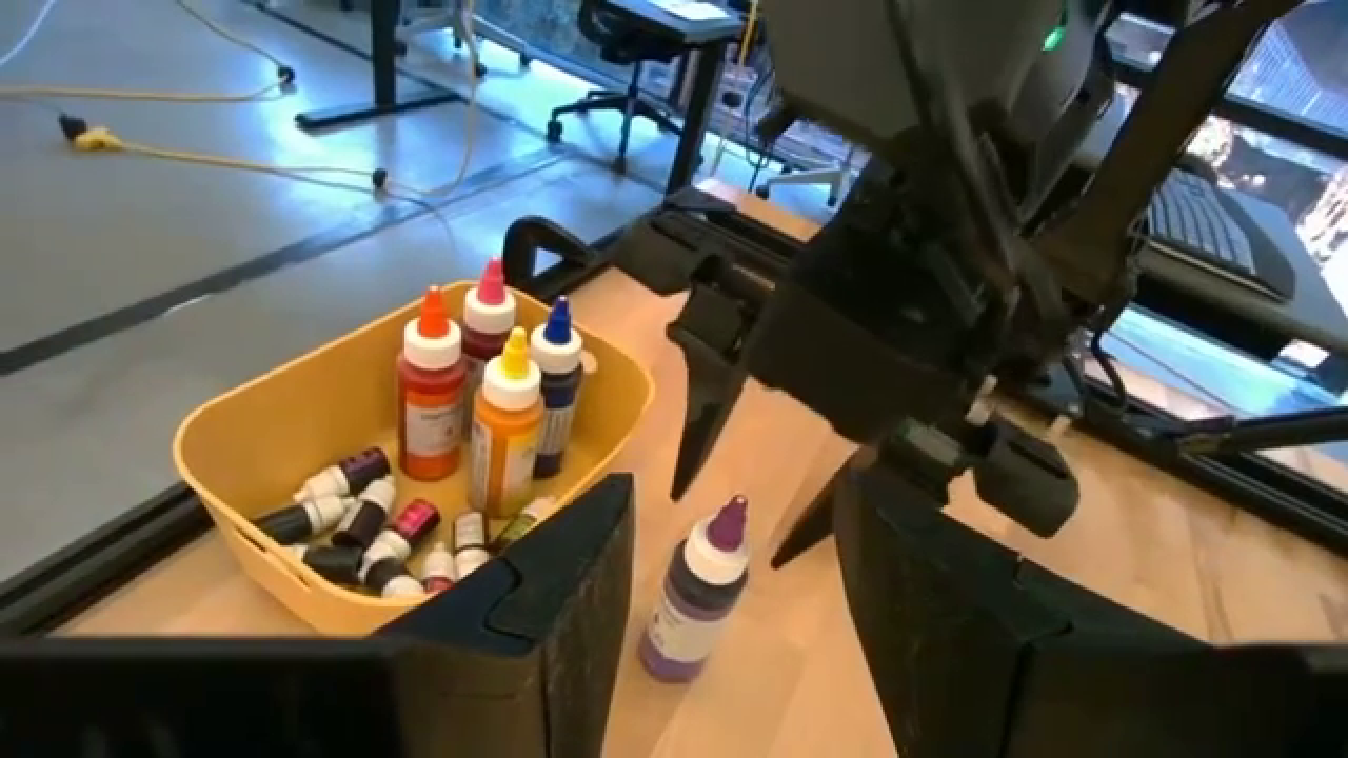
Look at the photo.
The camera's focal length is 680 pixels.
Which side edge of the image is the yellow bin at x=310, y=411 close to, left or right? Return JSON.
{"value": "left"}
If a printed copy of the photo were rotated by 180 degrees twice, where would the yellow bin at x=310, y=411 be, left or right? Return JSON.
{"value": "left"}
